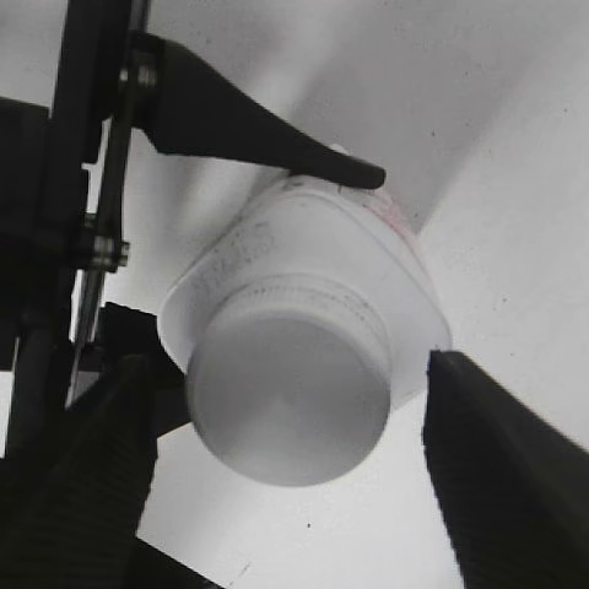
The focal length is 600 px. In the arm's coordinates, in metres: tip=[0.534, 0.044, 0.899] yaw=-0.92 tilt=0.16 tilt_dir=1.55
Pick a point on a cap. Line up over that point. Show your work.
Cap: pixel (288, 393)
Where the gripper would land: (291, 398)
Gap right in the picture ~ 0.000 m
Gap up in the picture ~ 0.004 m
Picture right, in the arm's axes = (cos(yaw), sin(yaw)) = (cos(-0.92), sin(-0.92)) = (0.606, -0.796)
Picture up, in the arm's axes = (-sin(yaw), cos(yaw)) = (0.796, 0.606)
Move = gap right * picture right + gap up * picture up = 0.000 * (0.606, -0.796) + 0.004 * (0.796, 0.606) = (0.003, 0.002) m
Target = tip + move = (0.534, 0.044) + (0.003, 0.002) = (0.537, 0.046) m
Distance to move = sqrt(0.003**2 + 0.002**2) = 0.004 m
Lined up before moving (within 0.02 m)? 0.004 < 0.02, so yes
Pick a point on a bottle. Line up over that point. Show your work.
Bottle: pixel (308, 247)
Where the gripper would land: (291, 398)
Gap right in the picture ~ 0.002 m
Gap up in the picture ~ 0.025 m
Picture right, in the arm's axes = (cos(yaw), sin(yaw)) = (cos(-0.92), sin(-0.92)) = (0.606, -0.796)
Picture up, in the arm's axes = (-sin(yaw), cos(yaw)) = (0.796, 0.606)
Move = gap right * picture right + gap up * picture up = 0.002 * (0.606, -0.796) + 0.025 * (0.796, 0.606) = (0.021, 0.014) m
Target = tip + move = (0.534, 0.044) + (0.021, 0.014) = (0.555, 0.058) m
Distance to move = sqrt(0.021**2 + 0.014**2) = 0.025 m
Lined up before moving (within 0.02 m)? 0.025 >= 0.02, so no
